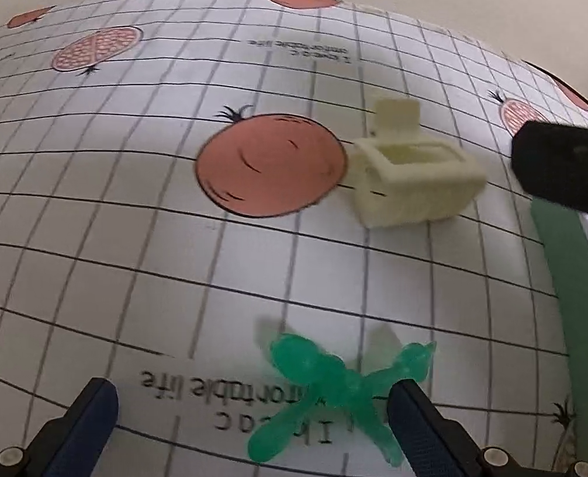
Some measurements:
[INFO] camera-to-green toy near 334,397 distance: 11.2 centimetres.
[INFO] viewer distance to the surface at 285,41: 22.1 centimetres.
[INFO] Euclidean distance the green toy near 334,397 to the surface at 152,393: 6.2 centimetres.
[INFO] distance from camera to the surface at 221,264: 13.3 centimetres.
